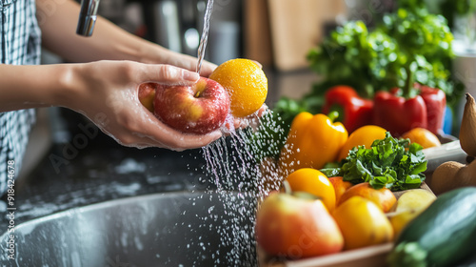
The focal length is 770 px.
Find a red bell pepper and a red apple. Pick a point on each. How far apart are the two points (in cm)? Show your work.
Red bell pepper: at (409, 110), depth ≈ 111.9 cm
Red apple: at (296, 227), depth ≈ 62.9 cm
Difference in the image plane ≈ 23.1 cm
Depth difference = 111.9 - 62.9 = 49.0 cm
Distance = √(difference in the image plane² + depth difference²) = √(23.1² + 49.0²) = 54.2 cm
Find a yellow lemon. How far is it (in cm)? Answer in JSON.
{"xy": [242, 85], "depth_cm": 82.7}
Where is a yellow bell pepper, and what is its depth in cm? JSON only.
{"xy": [311, 142], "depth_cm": 95.6}
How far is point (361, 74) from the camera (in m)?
1.346
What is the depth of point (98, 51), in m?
1.025
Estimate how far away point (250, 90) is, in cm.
82.9
